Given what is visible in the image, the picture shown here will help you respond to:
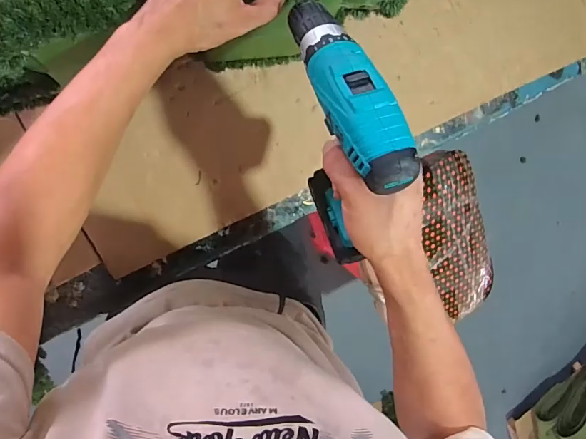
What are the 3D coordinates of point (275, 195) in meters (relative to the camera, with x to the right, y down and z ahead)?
(-0.027, -0.037, 0.682)

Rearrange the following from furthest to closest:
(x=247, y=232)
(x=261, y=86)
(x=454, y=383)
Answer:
(x=247, y=232)
(x=261, y=86)
(x=454, y=383)

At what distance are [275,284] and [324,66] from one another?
0.411 metres

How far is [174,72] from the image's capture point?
23.13 inches

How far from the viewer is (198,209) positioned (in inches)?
25.88

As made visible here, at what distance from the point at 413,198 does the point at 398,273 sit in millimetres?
60

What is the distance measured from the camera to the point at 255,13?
34.7 centimetres

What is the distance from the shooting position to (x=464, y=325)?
2019 millimetres

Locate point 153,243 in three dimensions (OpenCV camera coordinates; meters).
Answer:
(-0.218, 0.037, 0.661)

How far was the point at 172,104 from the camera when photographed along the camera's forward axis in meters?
0.597

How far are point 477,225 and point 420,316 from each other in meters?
0.752

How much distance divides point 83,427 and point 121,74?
0.260m

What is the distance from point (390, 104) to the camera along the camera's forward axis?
294mm

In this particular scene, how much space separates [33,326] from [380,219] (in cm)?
26.6

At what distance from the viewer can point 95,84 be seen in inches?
11.85

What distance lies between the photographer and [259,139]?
2.119 feet

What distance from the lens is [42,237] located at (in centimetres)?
27.6

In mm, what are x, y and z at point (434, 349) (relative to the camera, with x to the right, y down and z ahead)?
(129, 113, 365)

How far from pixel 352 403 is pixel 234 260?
0.386 metres

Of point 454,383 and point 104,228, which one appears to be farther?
point 104,228

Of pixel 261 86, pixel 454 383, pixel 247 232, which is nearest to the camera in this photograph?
pixel 454 383

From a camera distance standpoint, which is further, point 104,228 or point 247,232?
point 247,232
